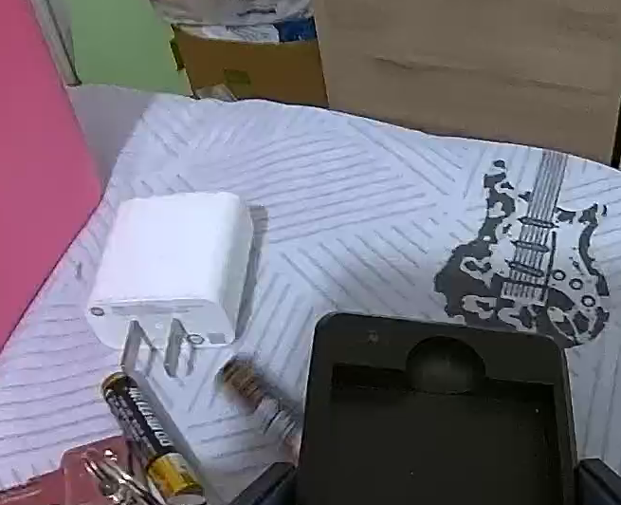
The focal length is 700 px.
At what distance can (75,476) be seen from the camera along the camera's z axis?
17.7cm

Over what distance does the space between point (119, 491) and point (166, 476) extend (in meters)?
0.015

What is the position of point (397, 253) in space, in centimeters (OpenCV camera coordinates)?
(2.7, 0.0, 21.8)

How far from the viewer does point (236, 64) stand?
1.282 m

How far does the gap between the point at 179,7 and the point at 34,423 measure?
3.739ft

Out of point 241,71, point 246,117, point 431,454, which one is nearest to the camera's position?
point 431,454

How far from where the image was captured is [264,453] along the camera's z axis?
0.578 feet

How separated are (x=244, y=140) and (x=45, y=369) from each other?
114 mm

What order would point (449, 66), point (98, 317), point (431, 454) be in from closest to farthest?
1. point (431, 454)
2. point (98, 317)
3. point (449, 66)

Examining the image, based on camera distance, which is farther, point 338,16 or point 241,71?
point 241,71

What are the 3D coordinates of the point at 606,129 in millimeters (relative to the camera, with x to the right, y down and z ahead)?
(413, -182, 932)

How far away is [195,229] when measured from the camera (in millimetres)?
206

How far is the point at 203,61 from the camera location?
132.1 cm

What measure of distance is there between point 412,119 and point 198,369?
3.028ft

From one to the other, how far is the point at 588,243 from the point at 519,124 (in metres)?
0.834

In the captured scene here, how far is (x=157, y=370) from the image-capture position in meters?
0.199

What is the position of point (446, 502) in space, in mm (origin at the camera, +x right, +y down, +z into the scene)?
(22, 42, 112)

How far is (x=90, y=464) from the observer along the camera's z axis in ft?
0.586

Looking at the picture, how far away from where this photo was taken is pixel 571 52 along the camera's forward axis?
2.846 feet

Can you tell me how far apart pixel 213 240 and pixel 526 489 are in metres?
0.118

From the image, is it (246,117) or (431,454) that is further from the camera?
(246,117)

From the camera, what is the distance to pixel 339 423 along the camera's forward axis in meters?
0.124
